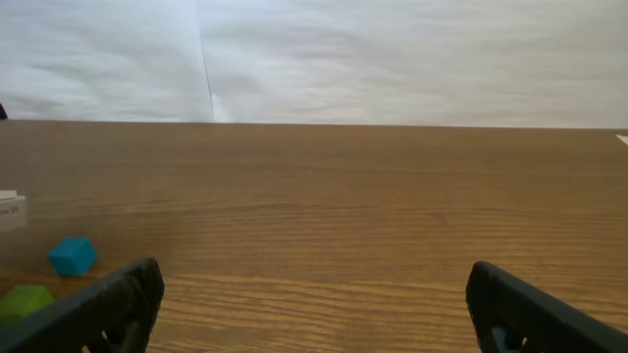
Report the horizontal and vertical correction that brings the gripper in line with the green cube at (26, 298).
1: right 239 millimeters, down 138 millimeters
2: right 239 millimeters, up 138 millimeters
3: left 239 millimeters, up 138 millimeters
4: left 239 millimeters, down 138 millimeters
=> 4
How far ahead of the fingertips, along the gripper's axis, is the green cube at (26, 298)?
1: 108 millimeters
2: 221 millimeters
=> 1
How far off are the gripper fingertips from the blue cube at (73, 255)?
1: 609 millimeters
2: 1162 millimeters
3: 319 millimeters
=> 3
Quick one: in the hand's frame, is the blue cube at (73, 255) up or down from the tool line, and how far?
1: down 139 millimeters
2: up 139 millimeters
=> 1
